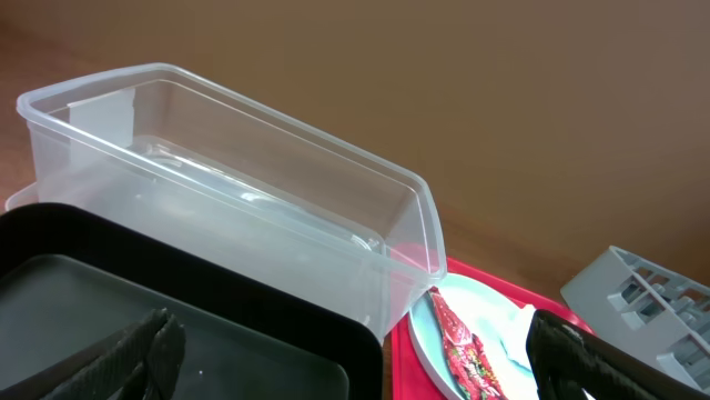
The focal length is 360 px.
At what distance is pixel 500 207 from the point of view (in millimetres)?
656

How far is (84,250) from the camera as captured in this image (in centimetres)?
26.2

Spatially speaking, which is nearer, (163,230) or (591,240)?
(163,230)

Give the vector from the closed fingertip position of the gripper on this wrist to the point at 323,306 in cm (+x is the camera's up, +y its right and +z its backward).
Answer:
(-4.9, -2.5, -18.8)

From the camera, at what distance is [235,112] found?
0.392 metres

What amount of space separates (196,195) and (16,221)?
4.66 inches

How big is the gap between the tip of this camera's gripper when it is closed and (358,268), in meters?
0.164

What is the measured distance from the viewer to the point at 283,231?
245mm

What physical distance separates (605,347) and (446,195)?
591 millimetres

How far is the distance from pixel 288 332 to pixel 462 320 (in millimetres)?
202

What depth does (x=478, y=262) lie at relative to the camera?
1.745 feet

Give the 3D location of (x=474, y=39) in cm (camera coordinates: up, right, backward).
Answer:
(23.6, 17.3, -52.4)

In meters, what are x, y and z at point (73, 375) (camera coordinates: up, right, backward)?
(-0.030, -0.049, -0.061)

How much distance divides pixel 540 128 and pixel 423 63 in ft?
0.728

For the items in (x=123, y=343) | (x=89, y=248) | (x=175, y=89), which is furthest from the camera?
(x=175, y=89)

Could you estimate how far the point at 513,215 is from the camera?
0.663 metres

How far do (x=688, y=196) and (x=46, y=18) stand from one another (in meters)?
1.089

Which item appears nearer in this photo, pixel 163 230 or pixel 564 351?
pixel 564 351

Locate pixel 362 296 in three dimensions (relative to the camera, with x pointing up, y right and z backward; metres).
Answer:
(-0.072, 0.004, -0.274)

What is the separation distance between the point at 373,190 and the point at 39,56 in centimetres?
49.9

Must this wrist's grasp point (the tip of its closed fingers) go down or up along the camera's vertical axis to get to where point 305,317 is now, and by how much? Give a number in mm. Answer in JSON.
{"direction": "down", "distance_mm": 54}

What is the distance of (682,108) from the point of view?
56.0cm

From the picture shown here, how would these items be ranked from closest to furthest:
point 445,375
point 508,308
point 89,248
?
point 89,248
point 445,375
point 508,308

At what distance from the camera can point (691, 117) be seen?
56.6 centimetres

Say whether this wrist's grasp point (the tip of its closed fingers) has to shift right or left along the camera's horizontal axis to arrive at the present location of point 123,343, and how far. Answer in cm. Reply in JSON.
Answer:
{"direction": "left", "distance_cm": 4.6}

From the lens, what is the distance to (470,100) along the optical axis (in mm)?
567
